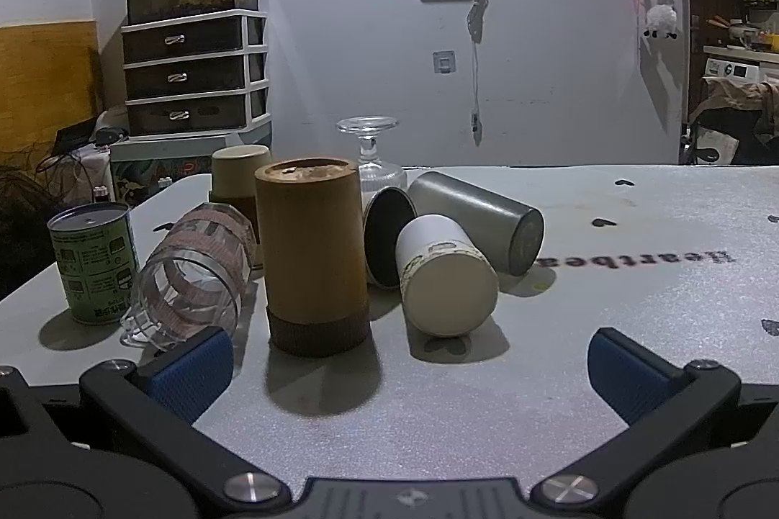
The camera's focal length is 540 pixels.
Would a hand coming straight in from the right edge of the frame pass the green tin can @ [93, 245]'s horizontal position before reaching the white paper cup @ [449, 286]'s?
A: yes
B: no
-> B
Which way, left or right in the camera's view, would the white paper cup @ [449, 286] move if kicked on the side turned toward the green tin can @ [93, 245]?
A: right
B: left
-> A
